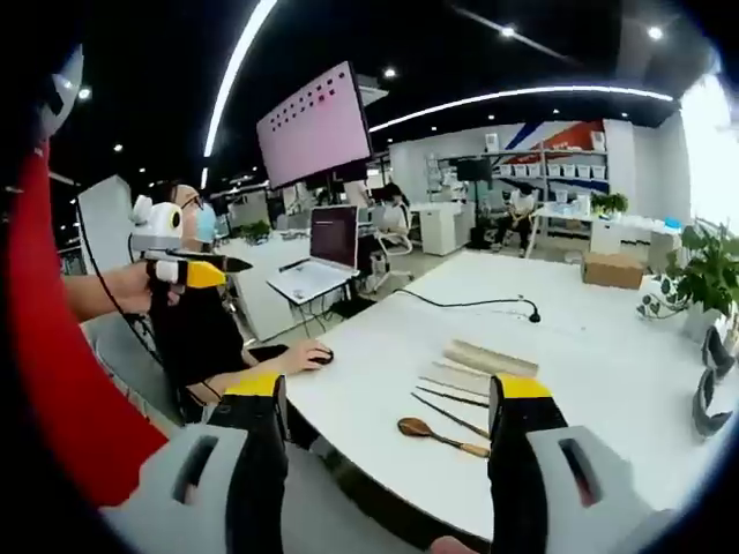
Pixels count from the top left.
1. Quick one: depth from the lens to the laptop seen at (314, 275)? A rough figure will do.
37 inches
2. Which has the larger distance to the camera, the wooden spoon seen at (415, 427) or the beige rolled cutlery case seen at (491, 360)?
the beige rolled cutlery case
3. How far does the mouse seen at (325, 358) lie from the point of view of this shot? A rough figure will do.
23 inches
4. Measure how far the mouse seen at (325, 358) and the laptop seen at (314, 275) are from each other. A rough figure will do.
17 inches
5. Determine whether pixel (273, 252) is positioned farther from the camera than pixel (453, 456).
yes
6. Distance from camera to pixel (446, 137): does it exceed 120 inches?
yes
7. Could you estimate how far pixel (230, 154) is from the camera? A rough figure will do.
168 inches
